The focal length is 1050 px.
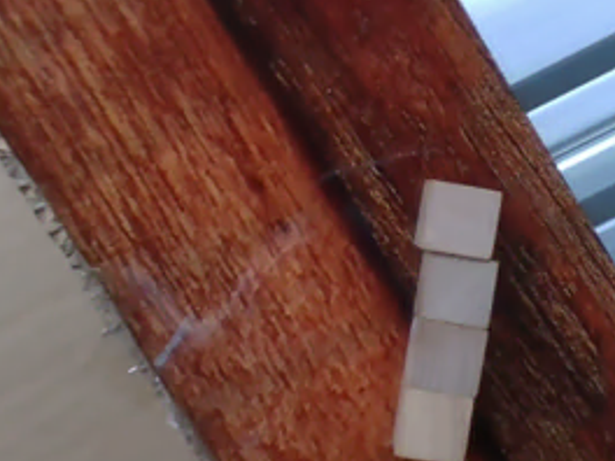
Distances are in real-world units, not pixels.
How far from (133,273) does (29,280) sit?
1.16 inches

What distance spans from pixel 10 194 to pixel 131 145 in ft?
0.12

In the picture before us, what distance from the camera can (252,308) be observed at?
1.019 feet

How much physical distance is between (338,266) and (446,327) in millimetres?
39

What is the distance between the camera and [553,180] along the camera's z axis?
310mm

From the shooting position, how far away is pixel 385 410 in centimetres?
31.0

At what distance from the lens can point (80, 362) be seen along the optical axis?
0.30 m

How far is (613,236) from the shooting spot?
1.018 feet

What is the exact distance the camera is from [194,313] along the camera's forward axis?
1.019 feet

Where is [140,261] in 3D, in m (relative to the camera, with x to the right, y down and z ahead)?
(-0.049, 0.009, 0.310)

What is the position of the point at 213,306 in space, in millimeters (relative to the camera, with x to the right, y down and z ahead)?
(-28, 22, 311)

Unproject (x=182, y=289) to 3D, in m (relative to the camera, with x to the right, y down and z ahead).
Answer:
(-0.037, 0.018, 0.310)

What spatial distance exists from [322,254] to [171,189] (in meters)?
0.05

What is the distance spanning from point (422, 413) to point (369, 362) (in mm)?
27

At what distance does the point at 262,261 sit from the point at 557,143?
0.09 metres

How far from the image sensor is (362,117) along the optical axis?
1.016ft

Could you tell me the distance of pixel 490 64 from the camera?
30.9cm

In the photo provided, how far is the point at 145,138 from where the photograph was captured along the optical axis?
31.0 centimetres
